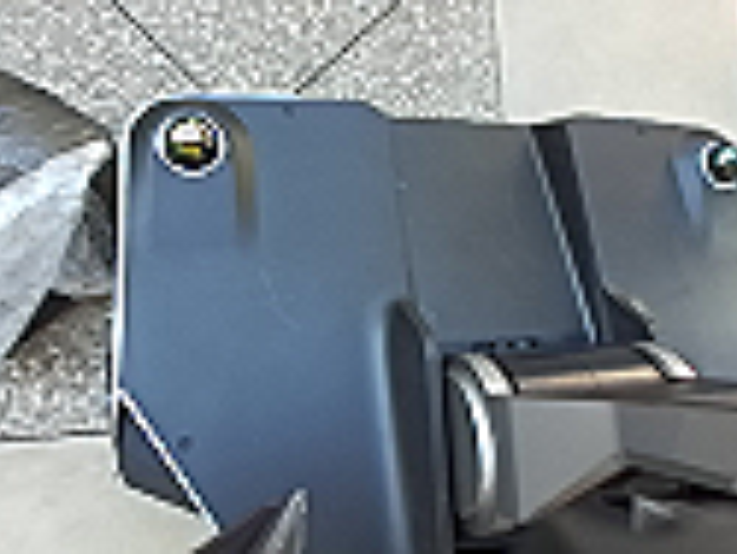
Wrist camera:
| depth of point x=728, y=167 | 58.4 cm. |
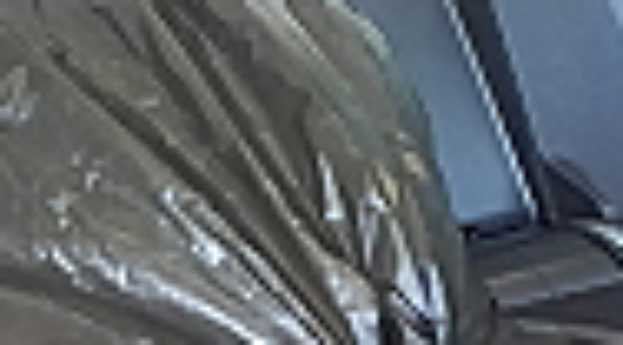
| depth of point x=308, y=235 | 12.8 cm. |
